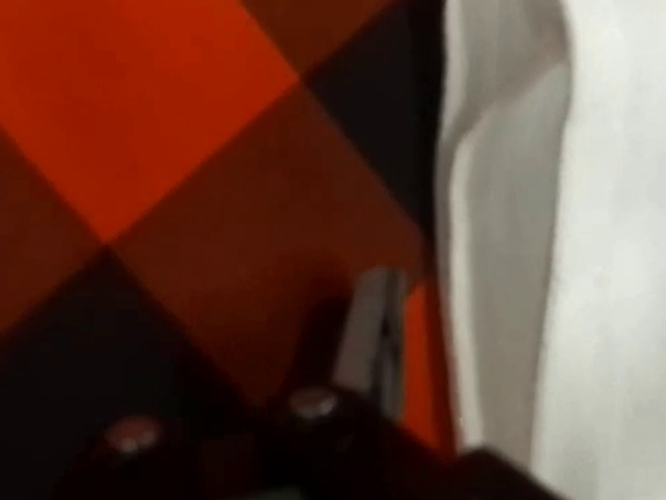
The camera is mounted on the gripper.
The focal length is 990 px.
Is the surface at (103, 439) nearer the camera than the surface at (431, 239), or is it the reverse? It's the surface at (103, 439).
Depth reading at the surface at (289, 327)? Roughly 158 mm.
Which one is closer up, the surface at (653, 195) or the surface at (39, 362)? Looks like the surface at (39, 362).
